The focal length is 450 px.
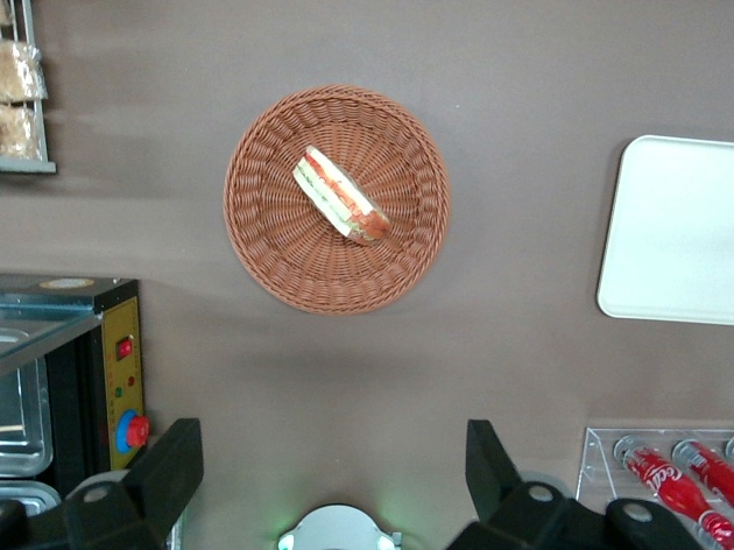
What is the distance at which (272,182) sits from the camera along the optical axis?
0.62m

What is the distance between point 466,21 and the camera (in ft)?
1.97

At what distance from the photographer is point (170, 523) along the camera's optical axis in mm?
126

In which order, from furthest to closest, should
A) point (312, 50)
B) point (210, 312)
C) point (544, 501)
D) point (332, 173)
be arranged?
point (210, 312), point (312, 50), point (332, 173), point (544, 501)

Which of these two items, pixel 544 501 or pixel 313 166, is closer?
pixel 544 501

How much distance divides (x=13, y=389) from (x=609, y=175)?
0.84 meters

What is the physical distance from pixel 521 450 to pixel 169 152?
69.5 cm

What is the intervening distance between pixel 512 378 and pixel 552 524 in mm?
642

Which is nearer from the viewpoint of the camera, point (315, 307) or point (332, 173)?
point (332, 173)

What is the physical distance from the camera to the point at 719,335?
0.69 metres

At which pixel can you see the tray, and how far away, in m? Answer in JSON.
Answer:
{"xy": [682, 230], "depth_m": 0.660}

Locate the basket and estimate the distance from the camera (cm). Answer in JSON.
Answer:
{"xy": [275, 254], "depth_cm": 63.4}

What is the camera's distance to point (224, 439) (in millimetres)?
700

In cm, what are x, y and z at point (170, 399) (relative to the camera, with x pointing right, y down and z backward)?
(-29.9, 18.9, -68.5)

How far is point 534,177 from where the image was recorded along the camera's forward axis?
0.64 metres

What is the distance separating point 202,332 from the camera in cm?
66.8

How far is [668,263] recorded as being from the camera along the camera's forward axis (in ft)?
2.19

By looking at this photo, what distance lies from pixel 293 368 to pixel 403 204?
295 millimetres

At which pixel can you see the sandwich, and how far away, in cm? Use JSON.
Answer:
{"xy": [341, 198], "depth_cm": 53.6}

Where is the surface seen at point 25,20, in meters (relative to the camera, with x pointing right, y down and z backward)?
(-0.420, -0.313, -0.565)
